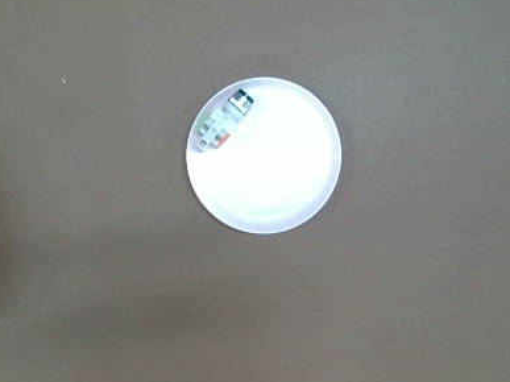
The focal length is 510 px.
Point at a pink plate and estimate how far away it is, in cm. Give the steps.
Position in the image: (278, 181)
Endpoints: (264, 78), (264, 233)
Span in pixels = 233 - 78 = 155 px
Actual span ~ 18.4 cm
Distance from the camera = focal length * actual span / span in pixels = 510 * 18.4 / 155 = 60.5 cm
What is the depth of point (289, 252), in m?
0.641
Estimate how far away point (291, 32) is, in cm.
60.0
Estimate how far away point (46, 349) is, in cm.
66.8
